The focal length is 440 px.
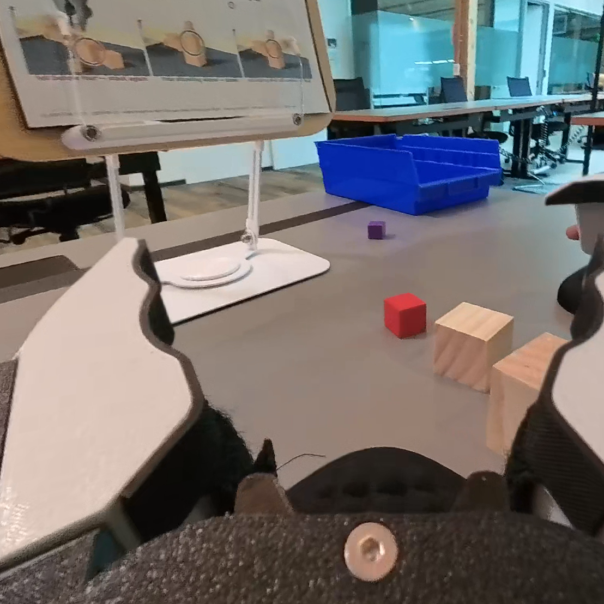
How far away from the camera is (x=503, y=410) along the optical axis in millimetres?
216

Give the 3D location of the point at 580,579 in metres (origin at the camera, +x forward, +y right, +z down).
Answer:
(0.047, 0.031, 0.029)

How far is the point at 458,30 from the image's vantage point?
13.602ft

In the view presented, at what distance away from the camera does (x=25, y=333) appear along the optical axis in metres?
0.42

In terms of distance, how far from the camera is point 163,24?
379 millimetres

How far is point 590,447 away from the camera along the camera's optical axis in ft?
0.20

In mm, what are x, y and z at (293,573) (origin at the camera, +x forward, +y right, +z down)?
(53, 0, 29)

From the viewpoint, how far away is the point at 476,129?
346.1 centimetres

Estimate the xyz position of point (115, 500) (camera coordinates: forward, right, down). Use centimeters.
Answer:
(6.8, -2.3, 2.5)

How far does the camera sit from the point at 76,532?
0.07m

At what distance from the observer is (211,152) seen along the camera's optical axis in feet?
16.33

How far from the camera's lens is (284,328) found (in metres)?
0.38
